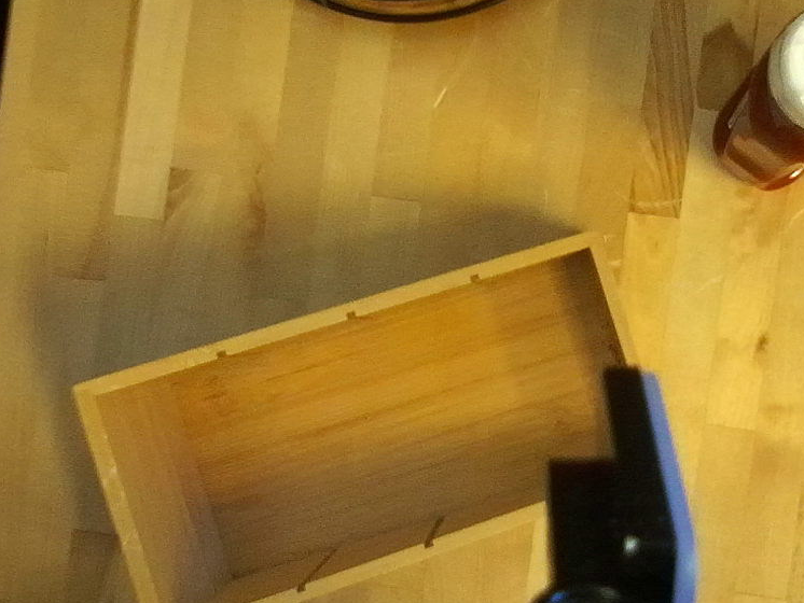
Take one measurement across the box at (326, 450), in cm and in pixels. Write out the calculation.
Physical size ≈ 27.1 cm
Edges: (113, 519), (627, 355)
Size in the image = √((627 − 113)² + (519 − 355)²) = 540 px
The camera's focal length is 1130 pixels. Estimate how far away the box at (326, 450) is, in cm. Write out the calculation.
Depth = focal length × physical size / size in the image = 1130 × 27.1 / 540 = 56.7 cm
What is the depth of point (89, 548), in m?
0.630
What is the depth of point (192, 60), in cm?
62.7
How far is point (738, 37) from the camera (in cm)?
61.6
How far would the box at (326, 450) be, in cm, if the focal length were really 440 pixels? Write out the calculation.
Depth = focal length × physical size / size in the image = 440 × 27.1 / 540 = 22.1 cm
